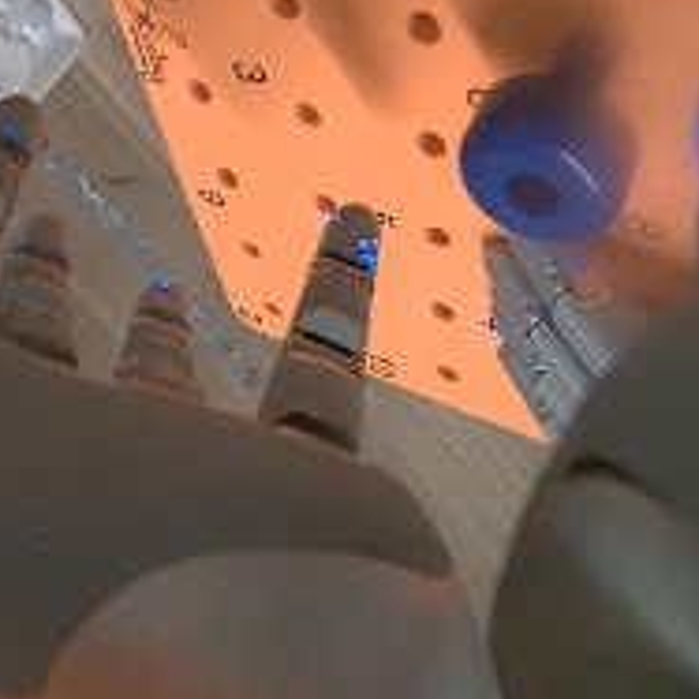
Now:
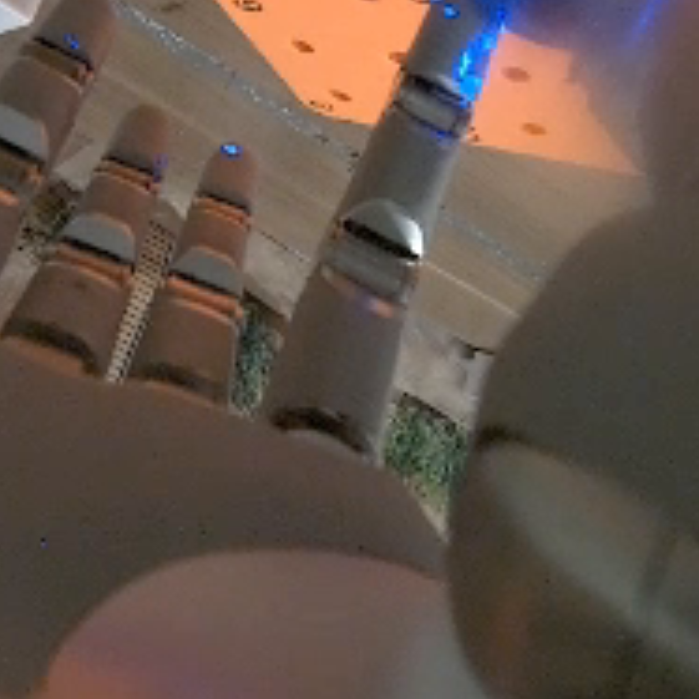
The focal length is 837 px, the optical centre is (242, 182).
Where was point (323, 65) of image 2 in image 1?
[264, 273]
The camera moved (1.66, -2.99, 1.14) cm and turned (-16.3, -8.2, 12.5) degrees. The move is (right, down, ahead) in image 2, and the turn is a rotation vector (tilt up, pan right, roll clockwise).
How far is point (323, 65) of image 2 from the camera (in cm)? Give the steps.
Match in image 1: (264, 273)
Lens distortion: small, but non-square pixels can throw off triangulation
Estimated depth ≈ 29.3 cm
